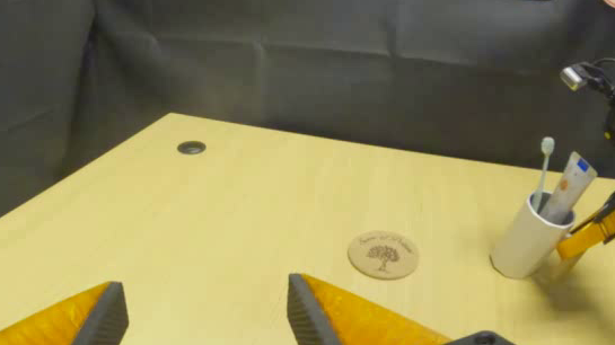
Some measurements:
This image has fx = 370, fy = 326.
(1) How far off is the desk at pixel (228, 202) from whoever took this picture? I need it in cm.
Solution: 59.5
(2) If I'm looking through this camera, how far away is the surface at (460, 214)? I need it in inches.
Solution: 24.2
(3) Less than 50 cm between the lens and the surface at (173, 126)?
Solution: No.
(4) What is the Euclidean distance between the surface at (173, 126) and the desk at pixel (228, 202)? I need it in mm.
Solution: 380
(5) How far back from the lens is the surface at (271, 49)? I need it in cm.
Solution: 85.0
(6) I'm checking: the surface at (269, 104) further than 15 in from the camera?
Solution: Yes.
